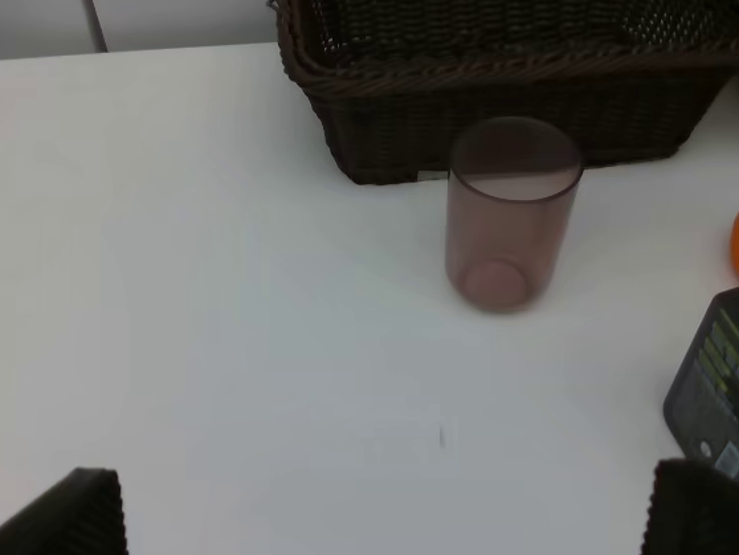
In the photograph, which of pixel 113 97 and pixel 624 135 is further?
pixel 113 97

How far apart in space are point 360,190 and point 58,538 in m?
0.476

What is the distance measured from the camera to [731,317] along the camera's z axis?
35.5 centimetres

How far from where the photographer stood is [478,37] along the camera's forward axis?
0.662 meters

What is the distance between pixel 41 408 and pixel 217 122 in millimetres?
260

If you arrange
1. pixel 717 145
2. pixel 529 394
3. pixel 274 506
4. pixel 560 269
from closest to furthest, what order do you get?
pixel 274 506 < pixel 529 394 < pixel 560 269 < pixel 717 145

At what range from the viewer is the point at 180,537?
1.288ft

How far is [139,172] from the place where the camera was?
573mm

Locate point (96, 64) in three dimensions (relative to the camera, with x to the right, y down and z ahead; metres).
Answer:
(-0.223, -0.174, 0.661)

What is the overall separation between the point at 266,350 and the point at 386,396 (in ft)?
0.250

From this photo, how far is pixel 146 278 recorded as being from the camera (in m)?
0.505

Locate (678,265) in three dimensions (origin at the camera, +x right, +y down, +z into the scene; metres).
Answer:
(0.191, -0.007, 0.506)

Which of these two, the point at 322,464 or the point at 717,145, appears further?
the point at 717,145

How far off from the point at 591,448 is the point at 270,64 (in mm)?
403

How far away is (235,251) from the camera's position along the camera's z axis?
52.1cm

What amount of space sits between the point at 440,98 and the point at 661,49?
131mm

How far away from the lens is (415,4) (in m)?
0.644

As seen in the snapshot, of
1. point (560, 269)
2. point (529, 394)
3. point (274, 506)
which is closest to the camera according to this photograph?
point (274, 506)

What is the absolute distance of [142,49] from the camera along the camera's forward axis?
70.6 cm

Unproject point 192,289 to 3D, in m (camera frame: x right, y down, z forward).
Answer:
(-0.110, 0.007, 0.499)

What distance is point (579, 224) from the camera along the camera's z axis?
0.531 metres

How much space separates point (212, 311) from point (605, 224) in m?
0.259
